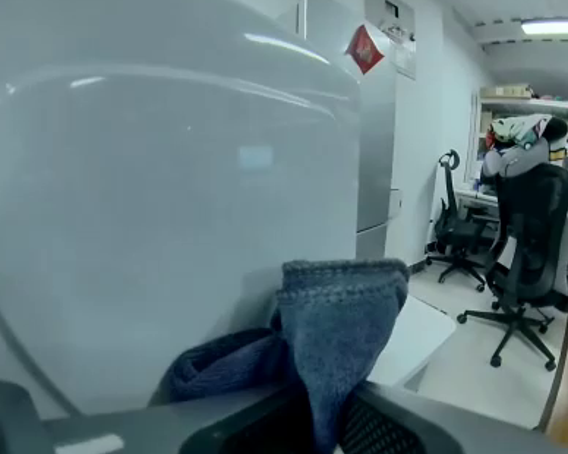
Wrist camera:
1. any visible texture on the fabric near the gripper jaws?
Yes, it has a fuzzy, towel-like texture with a stitched hem along the top edge.
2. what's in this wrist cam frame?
A gripper is holding a dark blue-grey cloth next to a large glossy white surface, with an office area with black chairs in the background on the right.
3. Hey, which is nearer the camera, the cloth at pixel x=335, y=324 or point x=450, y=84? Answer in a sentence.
Measured from the camera, the closer of the cloth at pixel x=335, y=324 and point x=450, y=84 is the cloth at pixel x=335, y=324.
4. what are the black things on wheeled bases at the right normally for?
They're office chairs, used for sitting at a desk.
